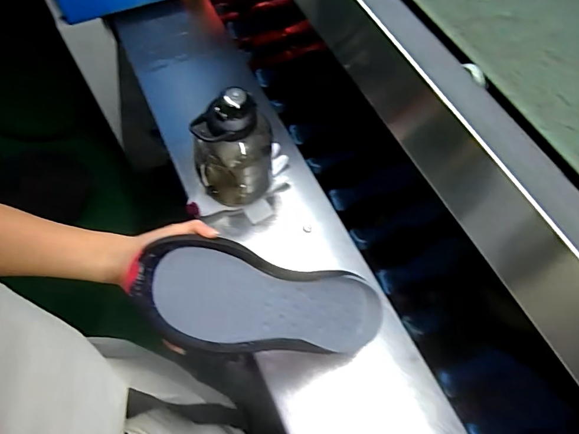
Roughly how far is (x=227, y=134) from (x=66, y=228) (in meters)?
0.261

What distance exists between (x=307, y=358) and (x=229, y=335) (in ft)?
0.685

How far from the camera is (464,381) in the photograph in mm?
731

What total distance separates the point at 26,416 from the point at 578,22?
1.850 ft

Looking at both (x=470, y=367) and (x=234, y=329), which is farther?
(x=470, y=367)

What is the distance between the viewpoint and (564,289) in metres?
0.695

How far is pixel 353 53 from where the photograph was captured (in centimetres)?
66.2

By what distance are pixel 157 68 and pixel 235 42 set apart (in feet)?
0.787

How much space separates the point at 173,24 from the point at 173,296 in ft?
2.385

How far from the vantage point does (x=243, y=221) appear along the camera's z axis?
0.778 m

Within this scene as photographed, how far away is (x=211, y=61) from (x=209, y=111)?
0.385 m

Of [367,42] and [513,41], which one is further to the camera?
[367,42]

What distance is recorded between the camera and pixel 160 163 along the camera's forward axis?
138.8 cm

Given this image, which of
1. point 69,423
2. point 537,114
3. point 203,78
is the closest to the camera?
point 69,423

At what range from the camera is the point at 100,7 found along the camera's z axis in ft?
3.301

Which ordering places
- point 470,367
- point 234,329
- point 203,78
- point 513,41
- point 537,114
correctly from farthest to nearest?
point 203,78, point 470,367, point 234,329, point 513,41, point 537,114

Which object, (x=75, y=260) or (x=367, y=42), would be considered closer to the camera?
(x=75, y=260)

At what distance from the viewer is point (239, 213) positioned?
0.777 meters

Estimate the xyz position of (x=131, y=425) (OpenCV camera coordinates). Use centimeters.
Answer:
(-14.9, 19.6, 40.4)

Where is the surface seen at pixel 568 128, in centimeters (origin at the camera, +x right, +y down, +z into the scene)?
(23.9, -7.6, 36.7)

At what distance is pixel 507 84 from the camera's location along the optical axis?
392 millimetres

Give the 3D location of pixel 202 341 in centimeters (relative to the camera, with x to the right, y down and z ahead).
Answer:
(-9.7, 13.9, 47.7)

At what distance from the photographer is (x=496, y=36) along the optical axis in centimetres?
41.9
